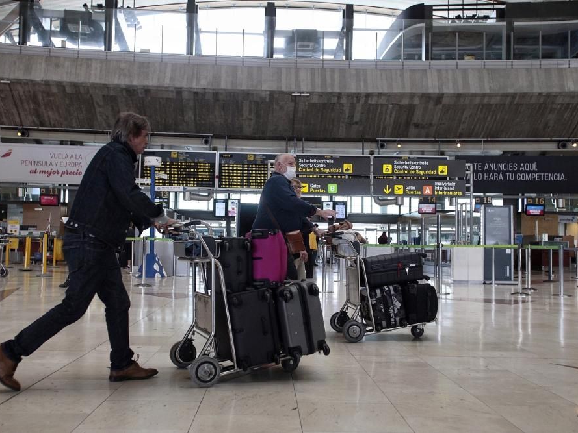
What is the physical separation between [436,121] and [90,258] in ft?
51.7

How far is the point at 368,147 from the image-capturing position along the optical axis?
18.6 meters

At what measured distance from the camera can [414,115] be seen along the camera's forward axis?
1738cm

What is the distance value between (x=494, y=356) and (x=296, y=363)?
179 cm

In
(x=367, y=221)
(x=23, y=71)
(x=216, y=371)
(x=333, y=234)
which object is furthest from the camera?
(x=367, y=221)

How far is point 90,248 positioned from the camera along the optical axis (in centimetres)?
333

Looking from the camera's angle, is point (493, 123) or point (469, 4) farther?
point (469, 4)

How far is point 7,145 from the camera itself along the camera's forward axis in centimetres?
1582

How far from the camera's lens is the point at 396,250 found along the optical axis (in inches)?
703

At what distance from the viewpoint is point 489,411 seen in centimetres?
292

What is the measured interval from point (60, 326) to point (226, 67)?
46.5 feet

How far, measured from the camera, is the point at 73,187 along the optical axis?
58.1 feet

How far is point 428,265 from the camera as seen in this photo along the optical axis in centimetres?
2219

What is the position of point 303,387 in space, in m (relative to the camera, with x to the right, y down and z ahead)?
(0.09, 1.04, 3.41)

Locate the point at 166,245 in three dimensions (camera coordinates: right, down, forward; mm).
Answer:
(-3634, 851, 16649)

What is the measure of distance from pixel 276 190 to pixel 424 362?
1787 mm

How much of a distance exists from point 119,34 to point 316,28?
19.4 ft

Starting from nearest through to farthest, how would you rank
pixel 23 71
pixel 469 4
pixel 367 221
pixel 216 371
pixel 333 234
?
pixel 216 371 → pixel 333 234 → pixel 23 71 → pixel 469 4 → pixel 367 221

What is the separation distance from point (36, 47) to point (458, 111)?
12714 mm

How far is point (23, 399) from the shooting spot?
3024mm

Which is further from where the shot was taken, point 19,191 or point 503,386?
point 19,191

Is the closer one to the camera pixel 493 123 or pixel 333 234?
pixel 333 234

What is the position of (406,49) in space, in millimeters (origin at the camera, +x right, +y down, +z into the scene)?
(3544, -5051, 16914)
